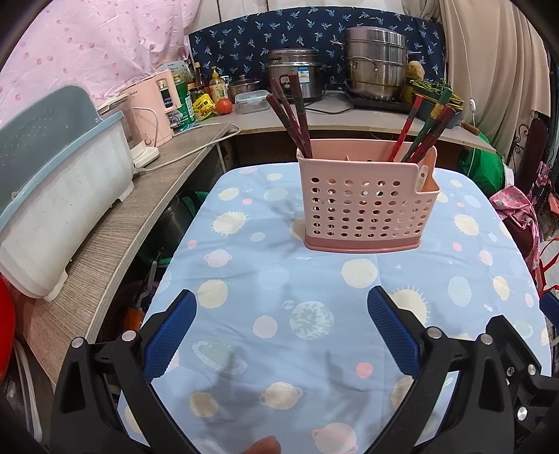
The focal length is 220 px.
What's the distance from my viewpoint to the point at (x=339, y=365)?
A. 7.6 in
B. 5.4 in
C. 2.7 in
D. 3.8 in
A
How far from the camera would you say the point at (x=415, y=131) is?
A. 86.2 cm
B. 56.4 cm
B
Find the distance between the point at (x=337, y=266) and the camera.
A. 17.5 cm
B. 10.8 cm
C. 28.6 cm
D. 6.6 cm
C
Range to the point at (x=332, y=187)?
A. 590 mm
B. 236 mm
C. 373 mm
B
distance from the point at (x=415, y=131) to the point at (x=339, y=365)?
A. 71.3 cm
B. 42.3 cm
A
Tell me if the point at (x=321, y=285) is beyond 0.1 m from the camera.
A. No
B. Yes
B
